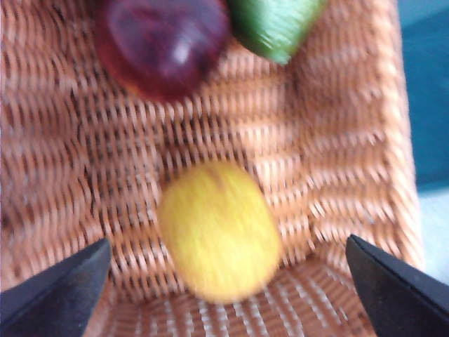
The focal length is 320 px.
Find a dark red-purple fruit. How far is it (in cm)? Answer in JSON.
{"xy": [163, 43], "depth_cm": 13.0}
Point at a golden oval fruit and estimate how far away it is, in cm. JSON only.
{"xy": [218, 231], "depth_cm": 14.9}
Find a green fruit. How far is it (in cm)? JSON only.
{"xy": [275, 24], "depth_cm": 15.1}
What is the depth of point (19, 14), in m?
0.149
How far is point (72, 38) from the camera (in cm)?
17.5
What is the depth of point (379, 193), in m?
0.161
